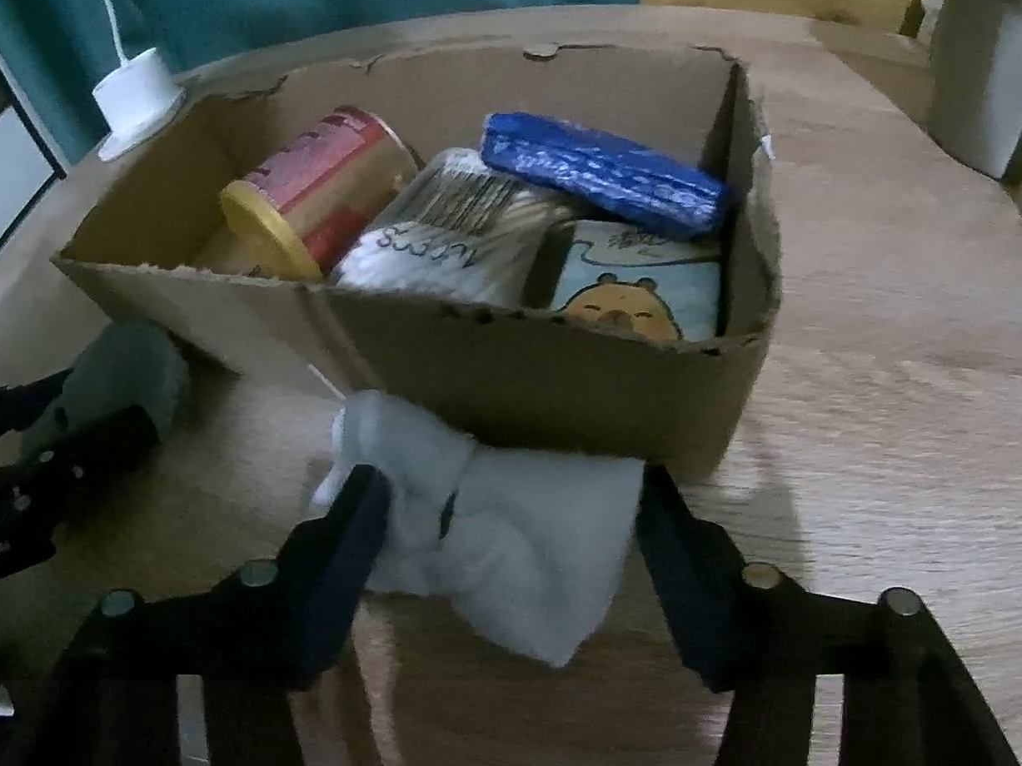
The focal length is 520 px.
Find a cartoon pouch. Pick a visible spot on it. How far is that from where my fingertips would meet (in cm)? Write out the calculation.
Where the fingertips would meet: at (513, 481), depth ≈ 12.9 cm
Cartoon pouch: at (624, 277), depth ≈ 13.6 cm
Ahead = object depth - fingertip depth = 13.6 - 12.9 = 0.7 cm
Right of the fingertips ≈ 3.0 cm
Down from the fingertips ≈ -5.3 cm
Total distance = √(ahead² + right² + down²) = √(0.7² + 3.0² + (-5.3)²) = 6.1 cm
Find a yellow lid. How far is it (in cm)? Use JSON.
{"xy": [258, 224], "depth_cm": 15.4}
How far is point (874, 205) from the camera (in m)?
0.178
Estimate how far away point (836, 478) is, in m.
0.121
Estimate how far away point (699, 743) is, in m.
0.089
